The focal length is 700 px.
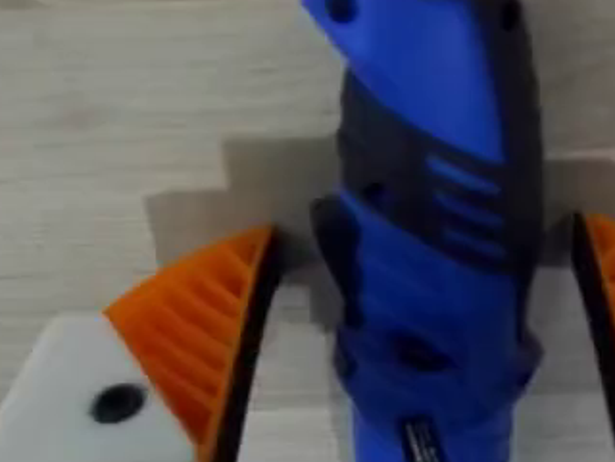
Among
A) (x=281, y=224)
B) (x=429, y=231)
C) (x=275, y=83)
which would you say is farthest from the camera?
(x=281, y=224)

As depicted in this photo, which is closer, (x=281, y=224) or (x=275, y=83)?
(x=275, y=83)

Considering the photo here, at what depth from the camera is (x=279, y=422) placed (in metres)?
0.247

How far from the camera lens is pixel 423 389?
0.177 metres

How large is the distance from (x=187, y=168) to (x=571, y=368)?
137 millimetres

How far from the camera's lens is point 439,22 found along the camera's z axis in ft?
0.446

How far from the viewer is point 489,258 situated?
0.525 ft

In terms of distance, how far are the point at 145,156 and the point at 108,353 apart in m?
0.056

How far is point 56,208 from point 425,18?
0.404 feet

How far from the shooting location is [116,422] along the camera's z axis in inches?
5.82

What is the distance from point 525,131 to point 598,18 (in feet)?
0.132

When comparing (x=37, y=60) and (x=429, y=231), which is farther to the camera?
(x=37, y=60)

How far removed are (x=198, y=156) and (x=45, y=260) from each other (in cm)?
5.9

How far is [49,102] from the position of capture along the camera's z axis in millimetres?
192

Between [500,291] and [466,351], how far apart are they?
1.8 centimetres

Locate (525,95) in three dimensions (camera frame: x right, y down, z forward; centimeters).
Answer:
(4.8, -3.0, 15.0)

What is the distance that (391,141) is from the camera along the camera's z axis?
0.151 m

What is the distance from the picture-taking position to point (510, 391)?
0.187 m

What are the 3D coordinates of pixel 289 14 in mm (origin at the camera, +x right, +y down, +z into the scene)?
(-4, -53, 173)

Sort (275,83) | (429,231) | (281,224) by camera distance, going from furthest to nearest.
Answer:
1. (281,224)
2. (275,83)
3. (429,231)

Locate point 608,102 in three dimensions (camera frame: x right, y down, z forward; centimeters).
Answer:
(7.9, -3.4, 17.5)

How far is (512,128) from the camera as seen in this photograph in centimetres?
14.8

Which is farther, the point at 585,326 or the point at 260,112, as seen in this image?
the point at 585,326
